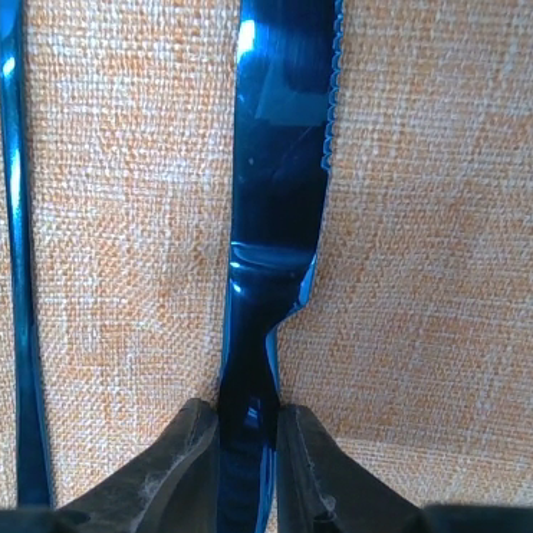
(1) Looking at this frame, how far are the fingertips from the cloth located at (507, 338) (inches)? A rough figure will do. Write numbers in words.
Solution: three inches
